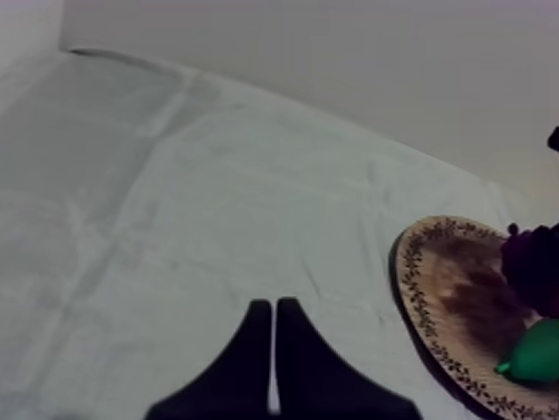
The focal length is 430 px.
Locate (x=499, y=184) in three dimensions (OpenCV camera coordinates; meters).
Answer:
(0.382, -0.044, 0.680)

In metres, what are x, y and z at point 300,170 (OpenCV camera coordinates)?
(0.026, -0.048, 0.523)

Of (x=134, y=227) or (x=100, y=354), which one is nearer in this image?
(x=100, y=354)

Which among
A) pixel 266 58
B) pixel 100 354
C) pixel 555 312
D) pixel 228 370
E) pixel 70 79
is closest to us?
pixel 228 370

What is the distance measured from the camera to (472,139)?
2.127 ft

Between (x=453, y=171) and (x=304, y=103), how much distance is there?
0.865 feet

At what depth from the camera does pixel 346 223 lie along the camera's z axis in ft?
1.551

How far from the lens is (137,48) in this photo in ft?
2.043

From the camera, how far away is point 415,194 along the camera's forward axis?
564 millimetres

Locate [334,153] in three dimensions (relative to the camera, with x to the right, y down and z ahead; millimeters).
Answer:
(74, -76, 579)

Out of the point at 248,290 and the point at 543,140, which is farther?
the point at 543,140

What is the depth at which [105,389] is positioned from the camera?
0.258 metres

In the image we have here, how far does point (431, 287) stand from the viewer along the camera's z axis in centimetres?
42.0

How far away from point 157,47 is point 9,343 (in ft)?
1.661

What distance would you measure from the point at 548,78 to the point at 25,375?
2.493 ft

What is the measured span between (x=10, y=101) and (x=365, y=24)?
1.644 ft

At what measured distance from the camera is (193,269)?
0.366 meters

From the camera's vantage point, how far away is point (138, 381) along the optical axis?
0.272m

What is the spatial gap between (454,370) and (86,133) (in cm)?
45.9

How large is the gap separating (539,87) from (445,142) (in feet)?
0.619

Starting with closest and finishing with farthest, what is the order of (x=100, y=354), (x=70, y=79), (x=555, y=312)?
(x=100, y=354)
(x=555, y=312)
(x=70, y=79)

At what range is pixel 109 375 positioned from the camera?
26.7 cm

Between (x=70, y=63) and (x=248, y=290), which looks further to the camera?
(x=70, y=63)
